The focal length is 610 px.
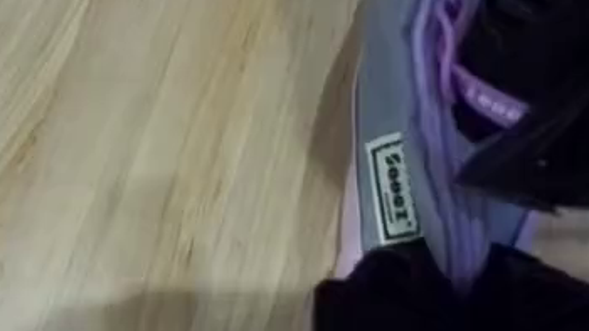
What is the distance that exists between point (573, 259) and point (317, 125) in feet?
0.411

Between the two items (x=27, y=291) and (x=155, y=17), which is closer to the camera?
(x=27, y=291)

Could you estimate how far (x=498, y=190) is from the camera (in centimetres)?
18.0

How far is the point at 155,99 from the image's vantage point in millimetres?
282

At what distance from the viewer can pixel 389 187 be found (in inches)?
7.65

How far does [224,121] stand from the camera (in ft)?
0.914

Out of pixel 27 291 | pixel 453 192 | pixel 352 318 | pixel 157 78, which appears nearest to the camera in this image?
pixel 352 318

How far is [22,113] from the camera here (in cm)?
27.9

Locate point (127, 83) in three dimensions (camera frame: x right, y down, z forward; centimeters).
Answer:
(-7.6, -3.7, 28.4)

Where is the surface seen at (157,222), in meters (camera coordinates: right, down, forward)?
(-0.059, 0.025, 0.264)

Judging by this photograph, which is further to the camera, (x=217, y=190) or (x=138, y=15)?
(x=138, y=15)

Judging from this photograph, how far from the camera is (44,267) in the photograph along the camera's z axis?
10.14 inches

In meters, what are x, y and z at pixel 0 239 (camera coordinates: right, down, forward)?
(-0.125, 0.032, 0.261)

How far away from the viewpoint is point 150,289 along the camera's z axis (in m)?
0.255

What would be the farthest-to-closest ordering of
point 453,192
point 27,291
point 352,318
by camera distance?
point 27,291, point 453,192, point 352,318

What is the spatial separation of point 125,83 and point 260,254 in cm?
10.1

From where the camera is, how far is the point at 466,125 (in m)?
0.185

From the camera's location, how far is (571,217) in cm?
26.6

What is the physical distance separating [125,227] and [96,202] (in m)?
0.017

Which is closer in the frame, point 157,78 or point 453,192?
point 453,192

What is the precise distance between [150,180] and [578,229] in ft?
0.616

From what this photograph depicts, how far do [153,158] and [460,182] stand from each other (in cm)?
14.5
